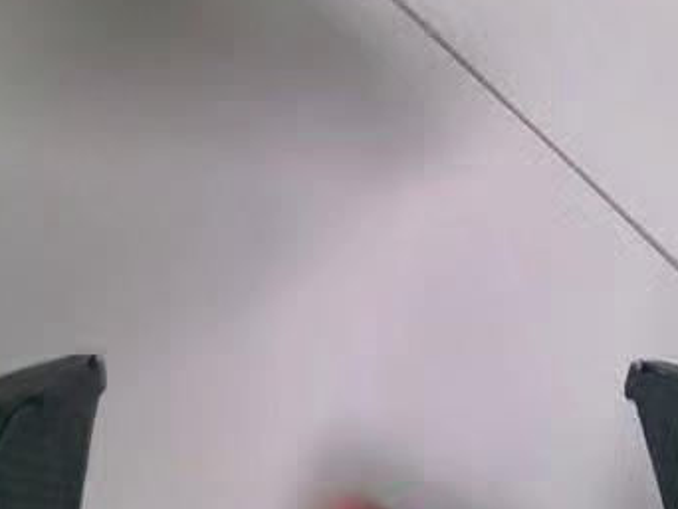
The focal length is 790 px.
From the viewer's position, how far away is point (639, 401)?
103 mm

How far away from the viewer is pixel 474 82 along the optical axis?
248mm

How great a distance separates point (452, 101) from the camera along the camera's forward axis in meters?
0.242

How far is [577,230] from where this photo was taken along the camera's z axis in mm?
234

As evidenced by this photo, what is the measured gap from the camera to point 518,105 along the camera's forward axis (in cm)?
24.9

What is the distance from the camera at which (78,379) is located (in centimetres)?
9.0
